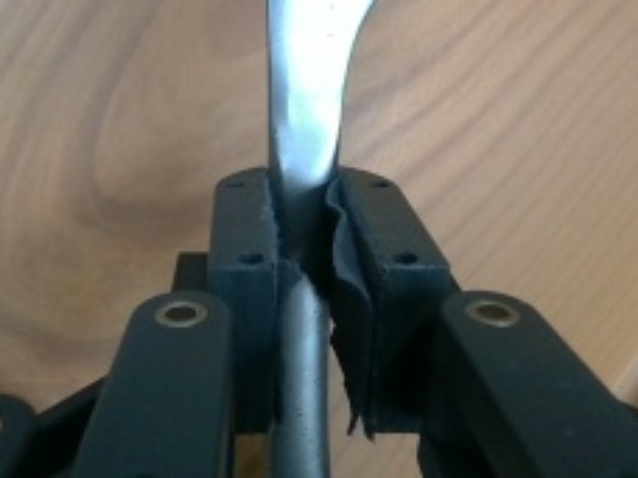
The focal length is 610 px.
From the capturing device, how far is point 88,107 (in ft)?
0.397

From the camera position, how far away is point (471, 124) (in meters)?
0.155

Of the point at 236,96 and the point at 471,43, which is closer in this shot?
the point at 236,96

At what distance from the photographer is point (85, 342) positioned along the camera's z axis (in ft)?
0.401

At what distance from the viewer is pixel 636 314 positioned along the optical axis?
17.7 cm

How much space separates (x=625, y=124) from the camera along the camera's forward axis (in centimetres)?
17.3

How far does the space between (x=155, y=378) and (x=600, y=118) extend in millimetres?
150

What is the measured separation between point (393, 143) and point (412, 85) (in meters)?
0.015

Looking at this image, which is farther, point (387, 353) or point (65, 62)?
point (65, 62)

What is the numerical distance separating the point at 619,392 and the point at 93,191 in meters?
0.149

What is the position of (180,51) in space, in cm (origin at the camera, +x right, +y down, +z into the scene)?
(-3.0, -4.0, 12.8)

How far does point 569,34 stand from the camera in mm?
165

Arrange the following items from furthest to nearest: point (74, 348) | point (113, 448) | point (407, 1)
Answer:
point (407, 1)
point (74, 348)
point (113, 448)

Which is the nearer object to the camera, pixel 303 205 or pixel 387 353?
pixel 387 353

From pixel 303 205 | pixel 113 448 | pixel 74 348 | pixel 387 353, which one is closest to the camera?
pixel 113 448

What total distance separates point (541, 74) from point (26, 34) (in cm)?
12.4

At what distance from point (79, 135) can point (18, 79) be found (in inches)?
0.62

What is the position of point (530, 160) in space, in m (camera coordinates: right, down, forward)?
(0.054, -0.020, 0.162)

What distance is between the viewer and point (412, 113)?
14.9cm

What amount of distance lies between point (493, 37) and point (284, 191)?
8.6 centimetres

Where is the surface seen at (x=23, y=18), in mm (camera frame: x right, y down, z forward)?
(-59, -44, 116)

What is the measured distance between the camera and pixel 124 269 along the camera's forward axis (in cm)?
12.5

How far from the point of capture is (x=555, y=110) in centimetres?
16.5
